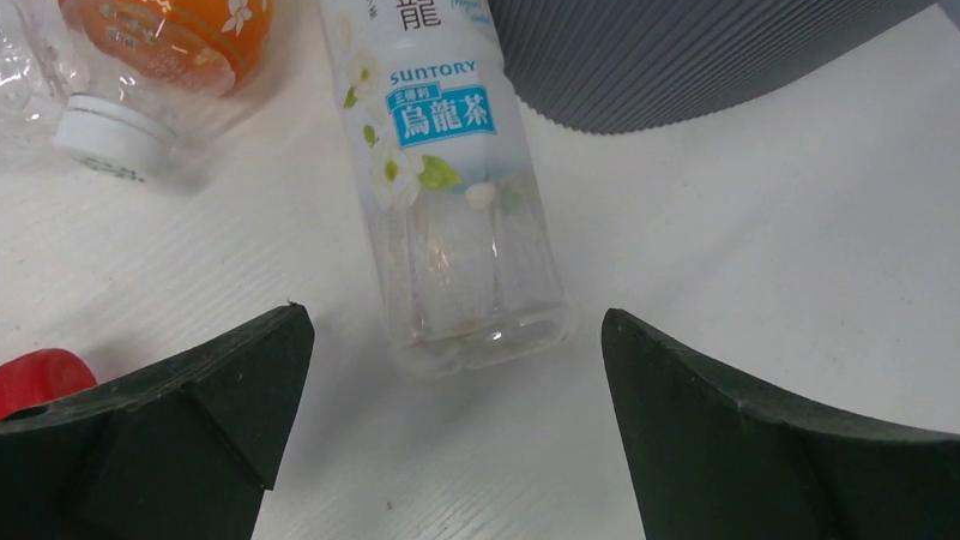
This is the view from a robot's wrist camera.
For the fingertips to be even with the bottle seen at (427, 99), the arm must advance 5.7 cm.
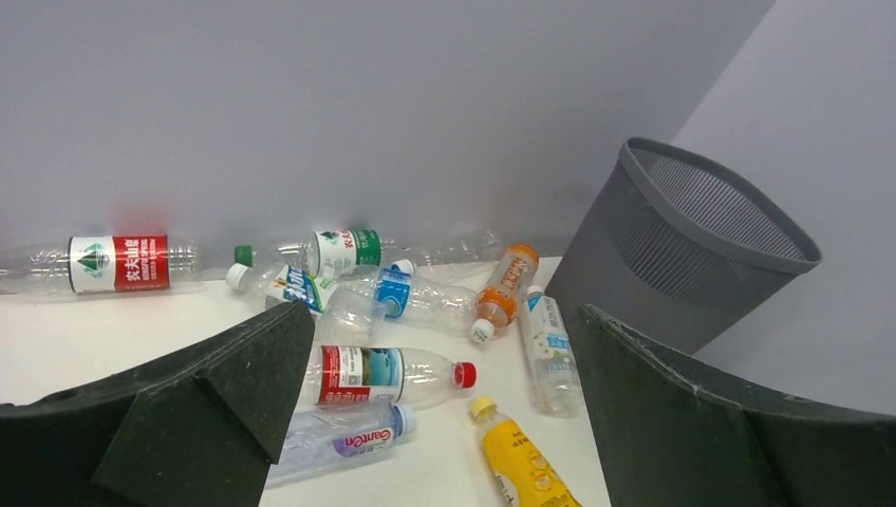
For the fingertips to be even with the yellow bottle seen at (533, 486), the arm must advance 3.4 cm.
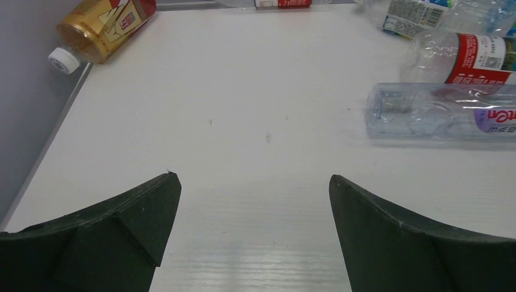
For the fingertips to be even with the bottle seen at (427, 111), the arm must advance 10.6 cm.
